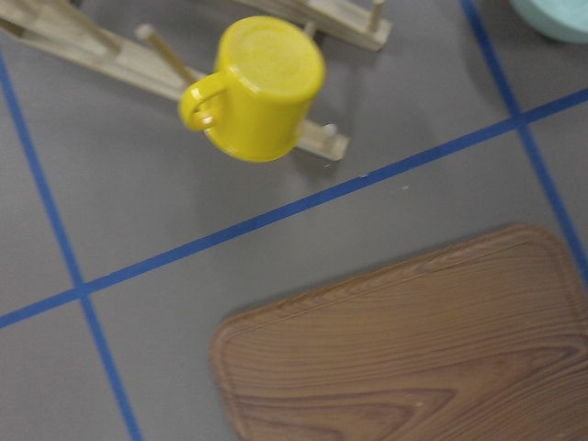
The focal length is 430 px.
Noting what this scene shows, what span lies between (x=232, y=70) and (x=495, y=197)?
0.237m

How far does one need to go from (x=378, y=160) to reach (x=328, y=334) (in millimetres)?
150

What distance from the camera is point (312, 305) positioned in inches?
13.56

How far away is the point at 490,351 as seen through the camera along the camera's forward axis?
334 mm

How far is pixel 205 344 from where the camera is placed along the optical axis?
36.2 cm

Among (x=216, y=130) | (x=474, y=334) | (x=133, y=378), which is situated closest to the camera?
(x=216, y=130)

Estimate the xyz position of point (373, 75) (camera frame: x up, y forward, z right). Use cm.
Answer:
(12.4, 36.2, 6.7)

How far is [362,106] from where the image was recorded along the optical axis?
1.187 ft

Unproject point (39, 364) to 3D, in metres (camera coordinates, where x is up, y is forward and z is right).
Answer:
(-0.124, 0.372, -0.223)

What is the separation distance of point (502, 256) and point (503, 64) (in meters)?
0.160

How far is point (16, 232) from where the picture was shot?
377 mm

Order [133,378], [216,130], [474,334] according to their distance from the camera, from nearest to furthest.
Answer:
1. [216,130]
2. [474,334]
3. [133,378]

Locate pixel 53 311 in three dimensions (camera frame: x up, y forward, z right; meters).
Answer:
(-0.078, 0.373, -0.210)

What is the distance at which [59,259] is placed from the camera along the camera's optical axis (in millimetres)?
374

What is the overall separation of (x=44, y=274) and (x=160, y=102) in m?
0.182

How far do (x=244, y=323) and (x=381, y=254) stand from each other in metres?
0.127

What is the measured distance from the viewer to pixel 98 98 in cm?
37.5

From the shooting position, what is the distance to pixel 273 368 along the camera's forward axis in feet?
1.130

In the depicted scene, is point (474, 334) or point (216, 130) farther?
point (474, 334)

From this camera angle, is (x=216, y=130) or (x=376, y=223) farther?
(x=376, y=223)

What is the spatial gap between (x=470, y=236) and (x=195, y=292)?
236mm

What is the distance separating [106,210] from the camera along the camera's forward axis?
1.221 ft
